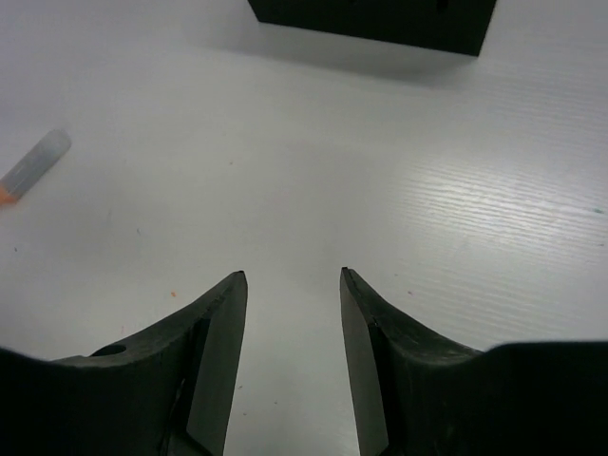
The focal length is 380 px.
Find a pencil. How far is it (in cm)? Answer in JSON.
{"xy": [33, 163], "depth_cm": 34.9}
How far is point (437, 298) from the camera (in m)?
0.252
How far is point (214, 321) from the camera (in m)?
0.099
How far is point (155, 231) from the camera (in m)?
0.314
